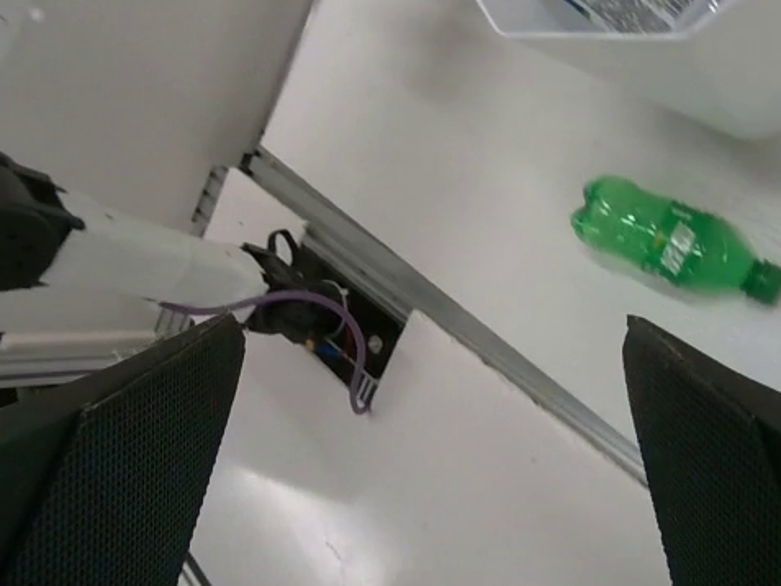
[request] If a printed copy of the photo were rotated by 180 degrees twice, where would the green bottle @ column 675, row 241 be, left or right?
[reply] right
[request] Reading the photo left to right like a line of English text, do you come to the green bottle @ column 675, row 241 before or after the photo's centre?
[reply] after
